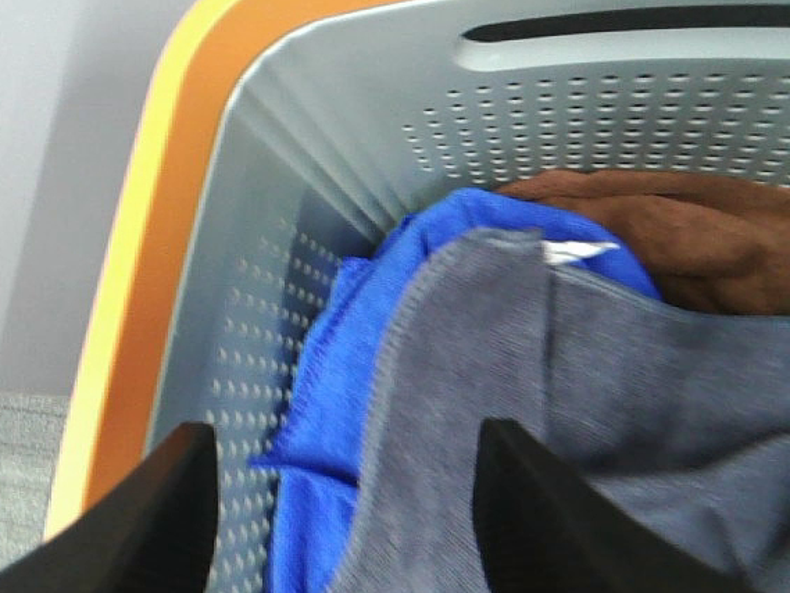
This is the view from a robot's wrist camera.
Robot: what's my move to the grey perforated basket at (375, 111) in my own frame, on all axes in millimeters?
Answer:
13 mm right, 46 mm up and 143 mm forward to reach the grey perforated basket.
